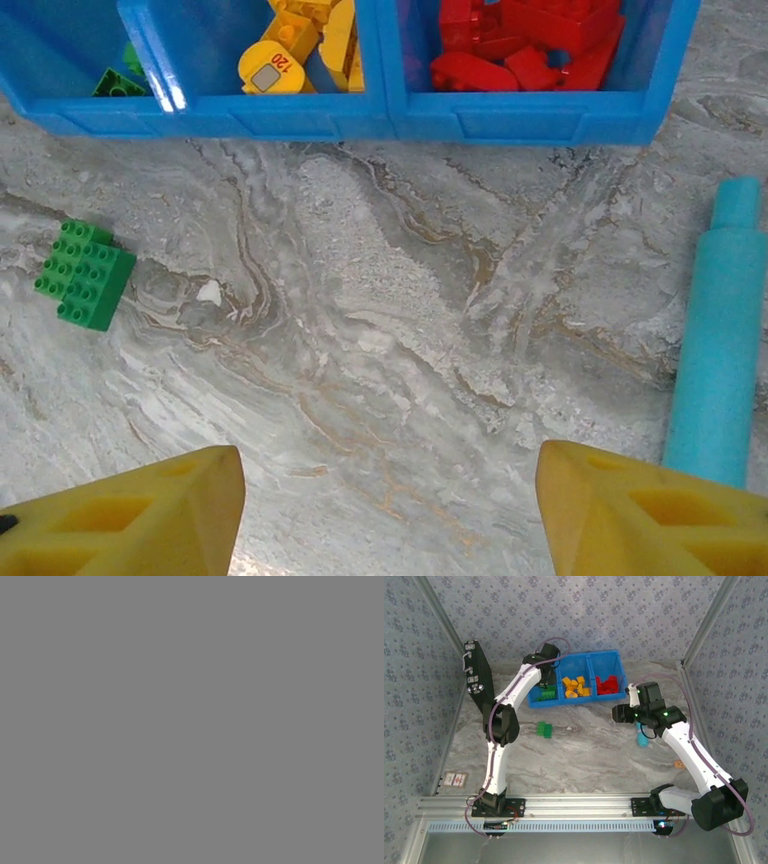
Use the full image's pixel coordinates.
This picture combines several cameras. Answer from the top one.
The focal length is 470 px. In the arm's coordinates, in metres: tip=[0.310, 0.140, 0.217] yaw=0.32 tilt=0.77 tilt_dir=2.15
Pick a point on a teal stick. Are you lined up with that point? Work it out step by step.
Teal stick: pixel (717, 348)
Where the gripper would land if lowered straight down: (470, 443)
Gap right in the image ≈ 0.127 m
Gap up in the image ≈ 0.044 m
Image right, in the arm's axes = (cos(yaw), sin(yaw)) = (cos(0.32), sin(0.32)) = (0.949, 0.315)
Image up, in the arm's axes = (-sin(yaw), cos(yaw)) = (-0.315, 0.949)
Move = gap right × image right + gap up × image up = 0.127 × (0.949, 0.315) + 0.044 × (-0.315, 0.949) = (0.107, 0.082) m
Target = tip + move = (0.310, 0.140) + (0.107, 0.082) = (0.417, 0.222) m
Distance to move = √(0.107² + 0.082²) = 0.135 m
Lined up (within 0.02 m)? 0.135 ≥ 0.02, so no
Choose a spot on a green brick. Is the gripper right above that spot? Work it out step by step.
Green brick: pixel (84, 271)
Where the gripper would land if lowered straight down: (470, 443)
Gap right in the image ≈ -0.279 m
Gap up in the image ≈ 0.127 m
Image right, in the arm's axes = (cos(yaw), sin(yaw)) = (cos(0.32), sin(0.32)) = (0.949, 0.315)
Image up, in the arm's axes = (-sin(yaw), cos(yaw)) = (-0.315, 0.949)
Move = gap right × image right + gap up × image up = -0.279 × (0.949, 0.315) + 0.127 × (-0.315, 0.949) = (-0.305, 0.033) m
Target = tip + move = (0.310, 0.140) + (-0.305, 0.033) = (0.005, 0.173) m
Distance to move = √((-0.305)² + 0.033²) = 0.307 m
Lined up (within 0.02 m)? 0.307 ≥ 0.02, so no
